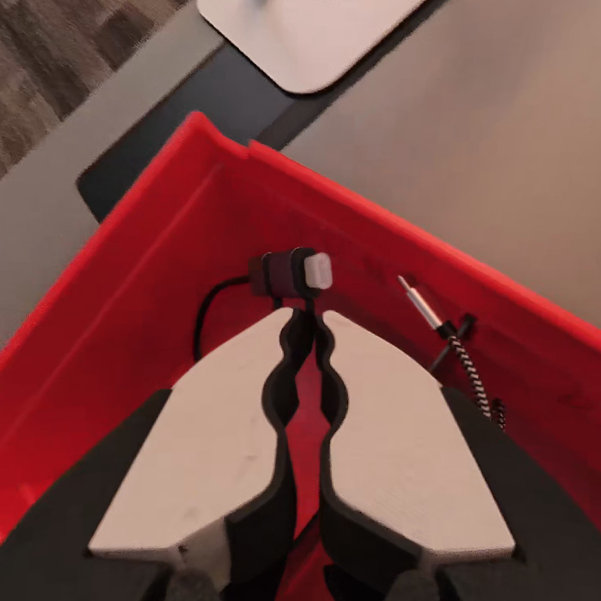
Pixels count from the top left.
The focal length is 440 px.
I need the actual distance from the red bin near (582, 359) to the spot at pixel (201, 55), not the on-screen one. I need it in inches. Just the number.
14

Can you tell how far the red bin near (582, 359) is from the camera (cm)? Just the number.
13

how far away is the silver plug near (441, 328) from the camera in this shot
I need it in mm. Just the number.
156

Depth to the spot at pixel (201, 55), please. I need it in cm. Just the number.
37

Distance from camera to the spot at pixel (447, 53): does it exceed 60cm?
no

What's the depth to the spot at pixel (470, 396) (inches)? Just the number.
9

